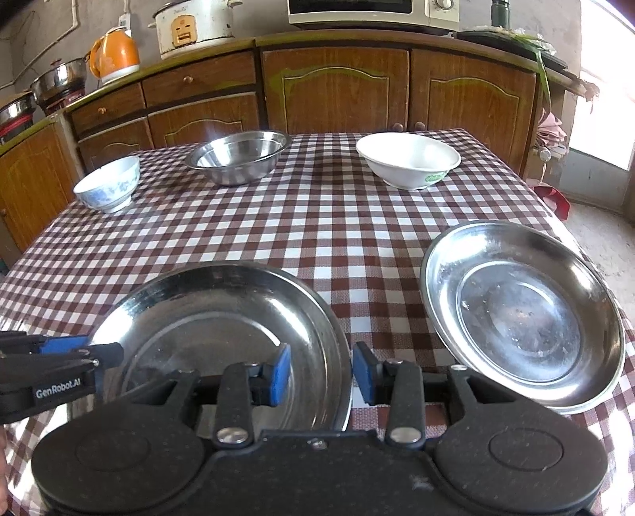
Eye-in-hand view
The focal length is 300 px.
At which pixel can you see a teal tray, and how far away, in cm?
Not visible

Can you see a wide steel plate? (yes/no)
Yes

